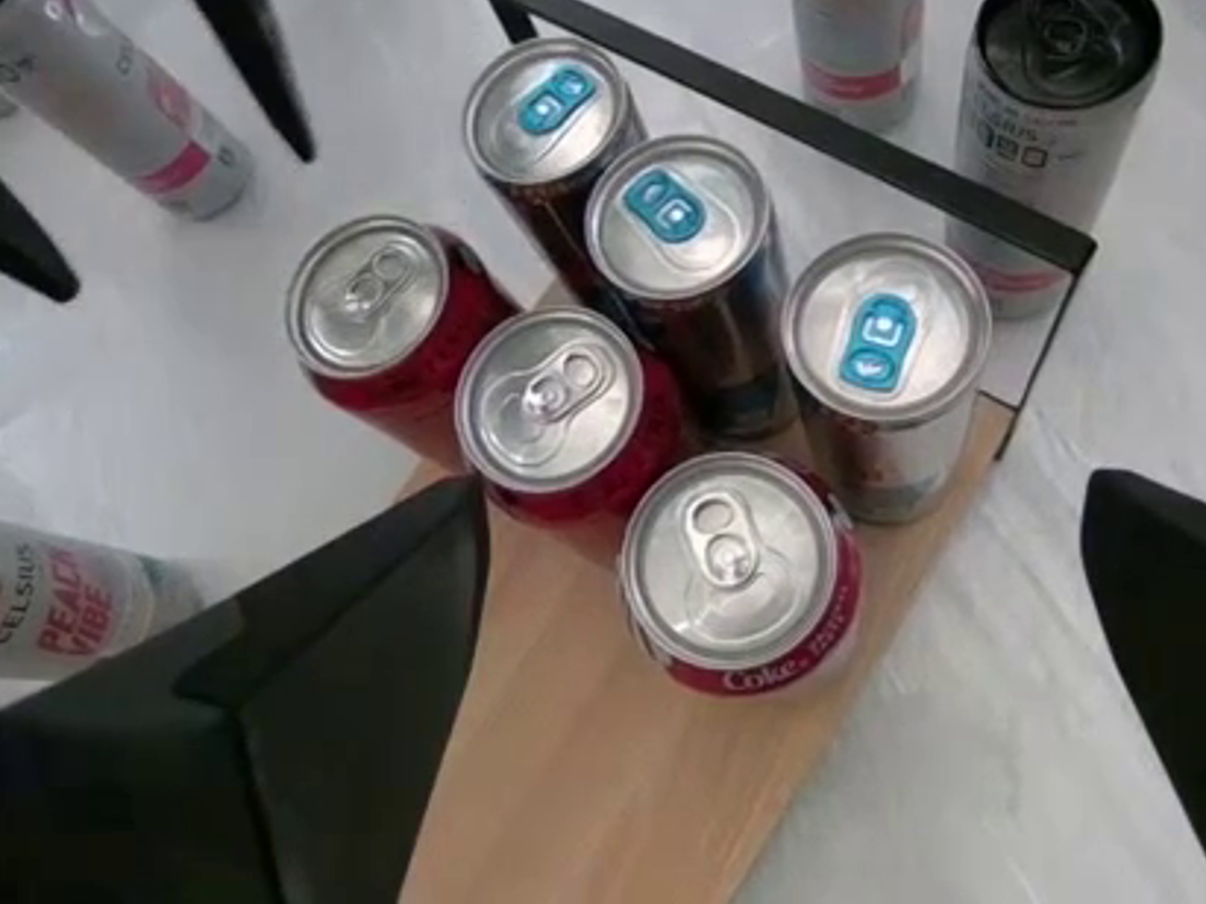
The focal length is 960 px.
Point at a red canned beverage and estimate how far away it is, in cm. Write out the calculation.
Position in the image: (394, 297)
Endpoints: (362, 418), (427, 226)
Apparent size = sqrt((427 - 362)^2 + (418 - 226)^2) = 203 px
Physical size: about 6.1 cm
Distance from the camera = focal length * physical size / apparent size = 960 * 6.1 / 203 = 28.8 cm
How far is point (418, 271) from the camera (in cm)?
28.8
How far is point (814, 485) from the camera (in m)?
0.244
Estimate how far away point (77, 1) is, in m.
0.420
